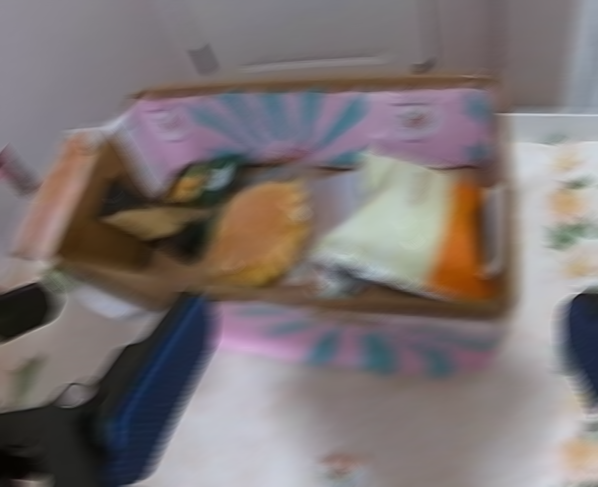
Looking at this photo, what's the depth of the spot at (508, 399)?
266 mm

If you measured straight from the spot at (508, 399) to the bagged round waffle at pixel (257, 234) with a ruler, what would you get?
210 mm

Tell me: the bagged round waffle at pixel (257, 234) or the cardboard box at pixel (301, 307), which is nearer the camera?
The cardboard box

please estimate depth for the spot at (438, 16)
1081 mm

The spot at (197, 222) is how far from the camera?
405 mm

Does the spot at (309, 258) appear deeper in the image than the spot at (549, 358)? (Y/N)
Y

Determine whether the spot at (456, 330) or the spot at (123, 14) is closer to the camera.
The spot at (456, 330)

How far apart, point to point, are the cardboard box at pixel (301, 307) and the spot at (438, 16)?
1118 mm

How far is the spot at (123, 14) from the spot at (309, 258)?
1132 mm

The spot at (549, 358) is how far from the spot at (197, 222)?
304 mm

